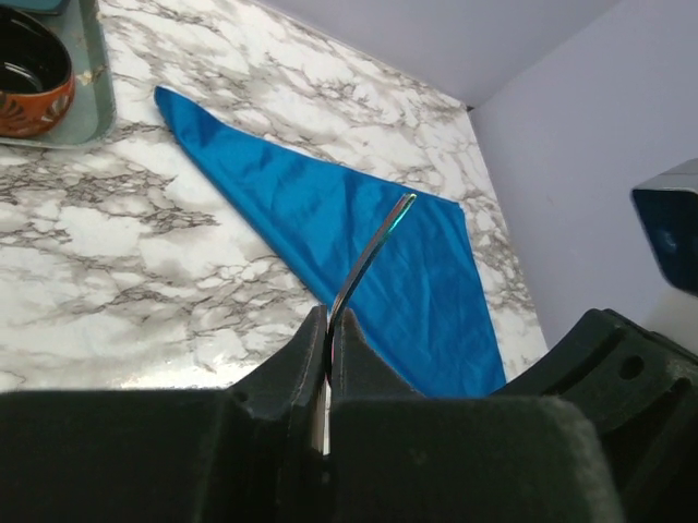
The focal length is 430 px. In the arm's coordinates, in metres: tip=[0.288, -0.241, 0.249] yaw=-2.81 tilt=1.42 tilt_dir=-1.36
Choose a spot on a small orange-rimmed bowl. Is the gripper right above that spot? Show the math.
Small orange-rimmed bowl: at (37, 78)
Where the gripper would land: (146, 413)
Error right in the picture ~ -0.135 m
Error up in the picture ~ 0.221 m
Picture right, in the arm's axes = (cos(yaw), sin(yaw)) = (cos(-2.81), sin(-2.81)) = (-0.946, -0.326)
Picture up, in the arm's axes = (-sin(yaw), cos(yaw)) = (0.326, -0.946)
Move = error right * picture right + error up * picture up = -0.135 * (-0.946, -0.326) + 0.221 * (0.326, -0.946) = (0.200, -0.165) m
New position = tip + move = (0.288, -0.241) + (0.200, -0.165) = (0.488, -0.406) m
Distance to move = sqrt(0.200**2 + (-0.165)**2) = 0.259 m
Lined up (within 0.02 m)? 0.259 >= 0.02, so no
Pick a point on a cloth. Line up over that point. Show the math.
Cloth: at (418, 304)
Where the gripper would land: (146, 413)
Error right in the picture ~ 0.294 m
Error up in the picture ~ 0.163 m
Picture right, in the arm's axes = (cos(yaw), sin(yaw)) = (cos(-2.81), sin(-2.81)) = (-0.946, -0.326)
Picture up, in the arm's axes = (-sin(yaw), cos(yaw)) = (0.326, -0.946)
Move = error right * picture right + error up * picture up = 0.294 * (-0.946, -0.326) + 0.163 * (0.326, -0.946) = (-0.225, -0.250) m
New position = tip + move = (0.288, -0.241) + (-0.225, -0.250) = (0.063, -0.491) m
Distance to move = sqrt((-0.225)**2 + (-0.250)**2) = 0.336 m
Lined up before the move (within 0.02 m)? 0.336 >= 0.02, so no
